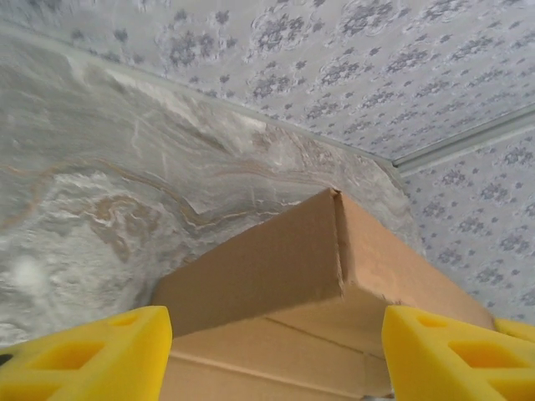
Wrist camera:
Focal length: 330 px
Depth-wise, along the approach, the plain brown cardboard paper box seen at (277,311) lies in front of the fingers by 4.2 centimeters.
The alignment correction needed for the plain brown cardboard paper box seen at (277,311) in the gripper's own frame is 0.1 centimeters right and 3.5 centimeters down.
